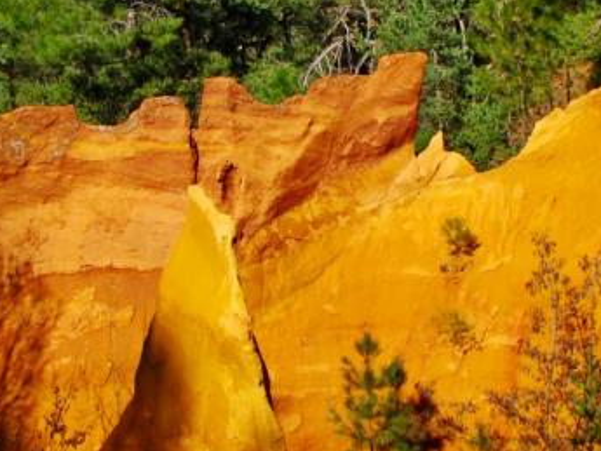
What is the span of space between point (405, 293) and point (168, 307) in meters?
4.39

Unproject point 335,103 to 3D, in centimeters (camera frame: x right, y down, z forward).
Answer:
(50, -174, 1379)

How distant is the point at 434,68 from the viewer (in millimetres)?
21149

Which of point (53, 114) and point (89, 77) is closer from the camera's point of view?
point (53, 114)

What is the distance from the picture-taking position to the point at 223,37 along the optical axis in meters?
26.2

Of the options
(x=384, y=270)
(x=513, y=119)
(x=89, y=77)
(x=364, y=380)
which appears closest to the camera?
(x=364, y=380)

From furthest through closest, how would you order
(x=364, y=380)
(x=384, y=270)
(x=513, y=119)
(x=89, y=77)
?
(x=89, y=77)
(x=513, y=119)
(x=384, y=270)
(x=364, y=380)

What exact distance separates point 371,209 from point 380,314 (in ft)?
4.55

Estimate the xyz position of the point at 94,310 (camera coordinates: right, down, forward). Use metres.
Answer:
(-2.73, 1.13, 13.03)

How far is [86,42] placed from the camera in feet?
70.8

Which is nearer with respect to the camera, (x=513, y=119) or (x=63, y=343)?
(x=63, y=343)

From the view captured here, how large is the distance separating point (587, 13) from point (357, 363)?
8.30 meters

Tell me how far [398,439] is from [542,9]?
11.1 meters

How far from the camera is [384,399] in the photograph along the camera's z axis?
1106 cm

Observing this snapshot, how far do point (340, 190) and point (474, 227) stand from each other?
231cm

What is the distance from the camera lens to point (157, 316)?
8.78 m

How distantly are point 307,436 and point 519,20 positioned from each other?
33.0ft

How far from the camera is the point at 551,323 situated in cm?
1120

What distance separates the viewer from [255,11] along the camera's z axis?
25544 mm

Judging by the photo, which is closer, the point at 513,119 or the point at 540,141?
the point at 540,141

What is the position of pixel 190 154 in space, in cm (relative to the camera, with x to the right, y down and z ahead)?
(-149, -97, 1323)

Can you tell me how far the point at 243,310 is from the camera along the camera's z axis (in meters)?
8.14

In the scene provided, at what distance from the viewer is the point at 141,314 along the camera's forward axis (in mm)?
13064
